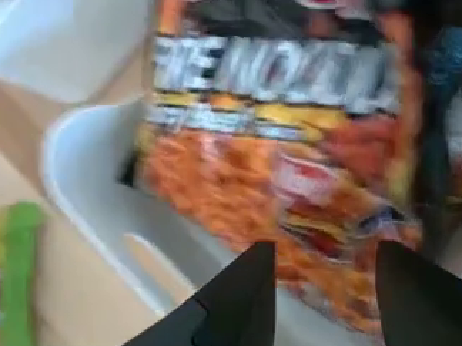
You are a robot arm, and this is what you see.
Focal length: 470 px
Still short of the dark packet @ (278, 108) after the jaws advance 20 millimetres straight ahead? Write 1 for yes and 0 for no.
1
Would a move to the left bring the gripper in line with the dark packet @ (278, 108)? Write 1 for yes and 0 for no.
1
